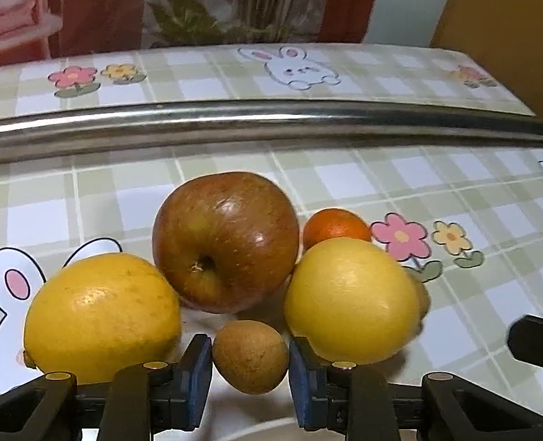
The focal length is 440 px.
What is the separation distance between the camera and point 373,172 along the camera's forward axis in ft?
1.038

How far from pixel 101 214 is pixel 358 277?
148 millimetres

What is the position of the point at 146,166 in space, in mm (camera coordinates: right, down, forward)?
(-79, -35, 273)

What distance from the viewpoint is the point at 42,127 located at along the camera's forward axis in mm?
243

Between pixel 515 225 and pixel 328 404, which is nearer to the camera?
pixel 328 404

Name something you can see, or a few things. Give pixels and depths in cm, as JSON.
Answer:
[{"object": "small brown fruit", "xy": [249, 355], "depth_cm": 13.6}, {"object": "plate", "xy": [256, 439], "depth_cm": 14.8}, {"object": "pale yellow fruit", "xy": [350, 299], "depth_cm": 17.6}, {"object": "orange-yellow fruit", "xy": [101, 312], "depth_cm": 14.5}, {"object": "apple", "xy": [226, 240], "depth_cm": 17.7}]

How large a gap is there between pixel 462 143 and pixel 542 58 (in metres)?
0.303

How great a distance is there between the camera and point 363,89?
40.8 cm

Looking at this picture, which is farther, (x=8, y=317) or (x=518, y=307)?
(x=518, y=307)

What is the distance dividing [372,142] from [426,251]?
10.8cm

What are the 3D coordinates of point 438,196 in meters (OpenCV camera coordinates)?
(0.125, -0.019, 0.315)

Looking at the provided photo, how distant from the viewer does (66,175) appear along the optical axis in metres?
0.252

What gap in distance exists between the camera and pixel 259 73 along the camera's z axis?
38.9 cm

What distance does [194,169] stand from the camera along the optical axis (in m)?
0.279

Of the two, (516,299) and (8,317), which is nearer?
(8,317)

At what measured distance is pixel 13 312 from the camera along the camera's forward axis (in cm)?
18.5

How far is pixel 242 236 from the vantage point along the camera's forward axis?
7.01 inches

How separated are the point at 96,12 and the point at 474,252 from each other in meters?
0.532
